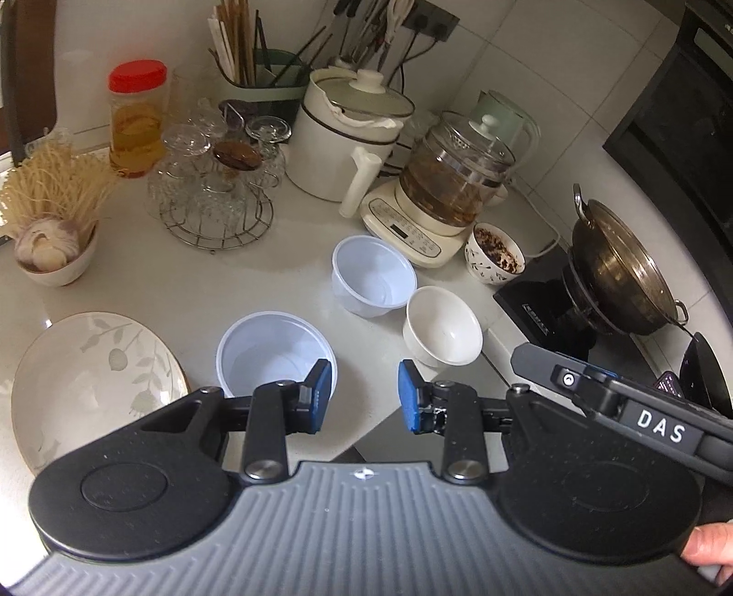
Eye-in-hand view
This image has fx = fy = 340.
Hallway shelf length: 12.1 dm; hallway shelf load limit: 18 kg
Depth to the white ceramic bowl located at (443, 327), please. 49.4 centimetres
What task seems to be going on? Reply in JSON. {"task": "handling bowls on a kitchen counter with a gripper"}
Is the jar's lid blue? No, it's red.
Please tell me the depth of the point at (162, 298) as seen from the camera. 34.9 centimetres
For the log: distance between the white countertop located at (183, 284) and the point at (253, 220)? 14.8 centimetres
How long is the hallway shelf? The hallway shelf is 12.1 dm long.
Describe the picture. A black gripper with blue-tipped jaws is held over a kitchen counter with bowls, a floral plate, glasses on a wire rack, a glass kettle and a wok.
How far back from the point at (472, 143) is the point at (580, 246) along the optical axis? 15.3 centimetres
